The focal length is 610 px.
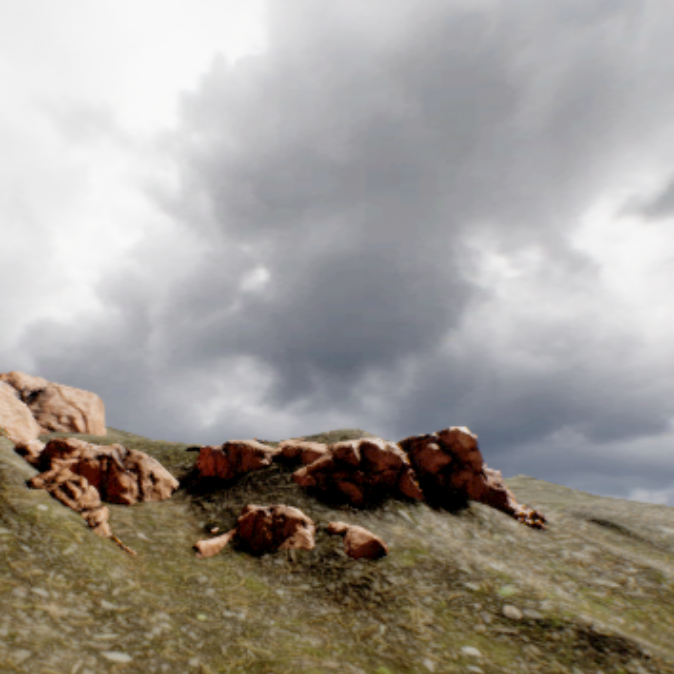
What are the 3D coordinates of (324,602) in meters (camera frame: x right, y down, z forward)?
(-0.89, 17.96, 38.84)

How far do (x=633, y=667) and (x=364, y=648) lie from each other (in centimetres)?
1577

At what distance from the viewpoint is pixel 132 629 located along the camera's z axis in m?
31.5

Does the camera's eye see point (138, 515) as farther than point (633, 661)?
Yes

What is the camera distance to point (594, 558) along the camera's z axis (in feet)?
177

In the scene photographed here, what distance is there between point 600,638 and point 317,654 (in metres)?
18.3

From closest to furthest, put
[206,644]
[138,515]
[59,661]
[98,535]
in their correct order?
[59,661]
[206,644]
[98,535]
[138,515]

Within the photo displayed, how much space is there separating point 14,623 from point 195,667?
32.4 ft

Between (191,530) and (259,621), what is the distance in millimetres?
15043

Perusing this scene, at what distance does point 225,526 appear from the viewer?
49055 millimetres

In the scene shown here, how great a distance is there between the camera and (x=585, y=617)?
40625mm

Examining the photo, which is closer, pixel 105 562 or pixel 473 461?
pixel 105 562

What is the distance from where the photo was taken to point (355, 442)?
57.5 m

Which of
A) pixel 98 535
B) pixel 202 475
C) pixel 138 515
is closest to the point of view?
pixel 98 535

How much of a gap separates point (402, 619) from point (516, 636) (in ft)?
23.1

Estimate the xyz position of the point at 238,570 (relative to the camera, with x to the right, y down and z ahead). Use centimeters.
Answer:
(-722, 1733, 4208)

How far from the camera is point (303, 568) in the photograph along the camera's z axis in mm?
42696

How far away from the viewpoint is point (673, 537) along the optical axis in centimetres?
7641

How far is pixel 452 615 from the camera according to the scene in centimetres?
3894

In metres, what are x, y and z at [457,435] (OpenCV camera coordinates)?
(11.77, 10.58, 63.36)

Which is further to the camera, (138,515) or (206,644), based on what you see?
(138,515)

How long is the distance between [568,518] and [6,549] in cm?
6929

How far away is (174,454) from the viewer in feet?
223
